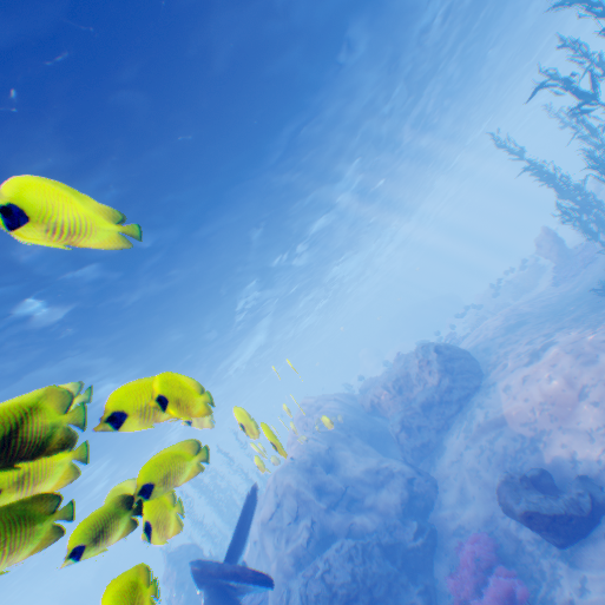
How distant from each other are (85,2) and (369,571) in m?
14.7

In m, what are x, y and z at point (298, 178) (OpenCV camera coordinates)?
(-0.13, -5.69, 17.56)

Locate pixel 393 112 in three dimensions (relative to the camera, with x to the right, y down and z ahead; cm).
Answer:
(470, -973, 1951)

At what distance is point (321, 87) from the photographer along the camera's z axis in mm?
13743

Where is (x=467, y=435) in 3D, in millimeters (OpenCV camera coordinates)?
(5760, 4650, 12856)

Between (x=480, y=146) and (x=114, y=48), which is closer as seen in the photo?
(x=114, y=48)

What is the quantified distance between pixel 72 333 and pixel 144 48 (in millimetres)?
10009

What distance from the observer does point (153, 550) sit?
171 feet

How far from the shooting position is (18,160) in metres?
8.23

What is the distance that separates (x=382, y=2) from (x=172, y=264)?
11.8m

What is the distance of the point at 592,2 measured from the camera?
9.52 meters

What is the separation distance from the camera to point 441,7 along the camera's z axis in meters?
15.5

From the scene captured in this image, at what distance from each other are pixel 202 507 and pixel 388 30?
69.7 meters

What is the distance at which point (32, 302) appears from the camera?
11492 mm

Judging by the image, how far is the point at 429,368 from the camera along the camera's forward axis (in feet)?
50.9

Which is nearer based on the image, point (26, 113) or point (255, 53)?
point (26, 113)

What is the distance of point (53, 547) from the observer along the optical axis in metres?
38.1

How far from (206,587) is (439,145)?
1240 inches

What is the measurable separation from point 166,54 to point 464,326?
114ft

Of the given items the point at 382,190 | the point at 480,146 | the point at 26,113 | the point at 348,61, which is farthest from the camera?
the point at 480,146

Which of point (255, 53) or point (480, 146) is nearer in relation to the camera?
point (255, 53)

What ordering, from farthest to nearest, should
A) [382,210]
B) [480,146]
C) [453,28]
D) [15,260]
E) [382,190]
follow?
[480,146] > [382,210] > [382,190] > [453,28] > [15,260]

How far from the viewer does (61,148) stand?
868 centimetres
